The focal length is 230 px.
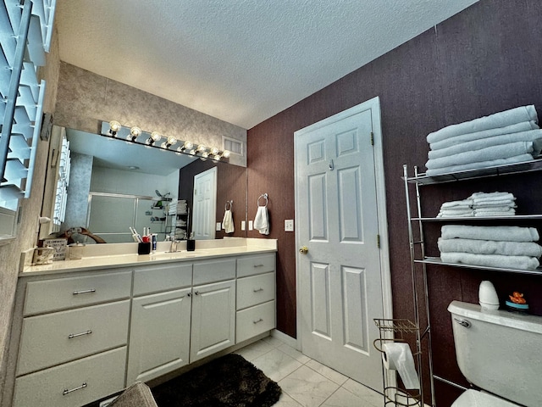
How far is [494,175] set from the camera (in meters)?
1.14

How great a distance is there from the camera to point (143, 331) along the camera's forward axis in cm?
148

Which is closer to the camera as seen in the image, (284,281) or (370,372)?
(370,372)

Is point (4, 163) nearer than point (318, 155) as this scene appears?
Yes

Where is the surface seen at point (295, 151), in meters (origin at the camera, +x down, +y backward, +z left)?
(-0.51, -2.24, -0.25)

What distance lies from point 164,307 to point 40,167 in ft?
3.86

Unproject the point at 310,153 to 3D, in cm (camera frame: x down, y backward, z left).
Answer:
(-46, -212, -37)

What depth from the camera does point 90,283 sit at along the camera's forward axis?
1327mm

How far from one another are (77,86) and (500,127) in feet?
9.01

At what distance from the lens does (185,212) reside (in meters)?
2.30

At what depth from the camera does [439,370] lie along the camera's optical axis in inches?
51.1

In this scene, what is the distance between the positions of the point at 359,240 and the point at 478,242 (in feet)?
2.40

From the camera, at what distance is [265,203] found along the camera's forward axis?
2549 millimetres

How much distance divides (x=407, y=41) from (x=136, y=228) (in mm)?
2548

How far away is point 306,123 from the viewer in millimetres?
2195

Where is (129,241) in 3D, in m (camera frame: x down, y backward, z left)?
(0.32, -1.94, 1.21)

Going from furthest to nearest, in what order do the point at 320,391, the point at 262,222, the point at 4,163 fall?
the point at 262,222 > the point at 320,391 > the point at 4,163

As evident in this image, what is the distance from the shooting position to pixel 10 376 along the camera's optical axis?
1.10 m

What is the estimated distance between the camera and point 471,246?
1.09 meters

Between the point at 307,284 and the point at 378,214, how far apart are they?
88 cm

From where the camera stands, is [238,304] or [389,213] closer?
[389,213]

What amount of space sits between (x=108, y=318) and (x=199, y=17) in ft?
6.28

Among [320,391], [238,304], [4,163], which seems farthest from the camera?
[238,304]
